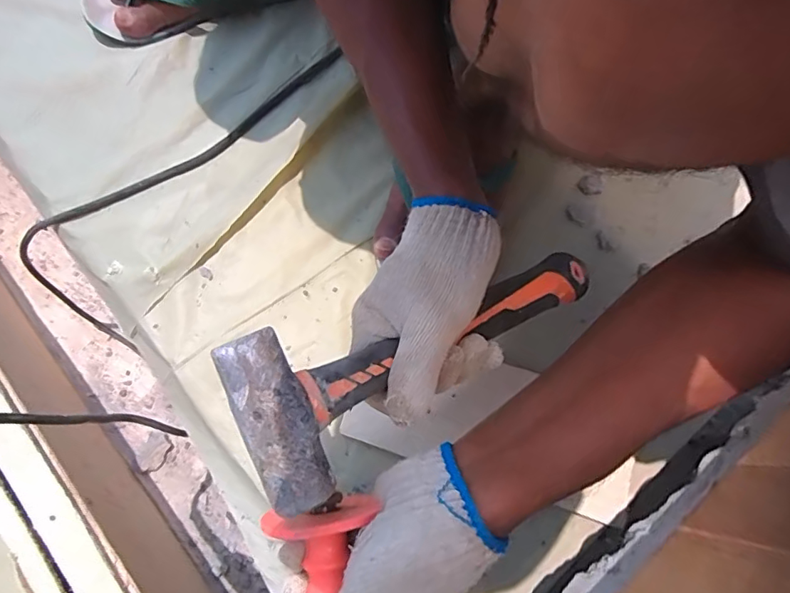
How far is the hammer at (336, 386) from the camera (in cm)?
33.4
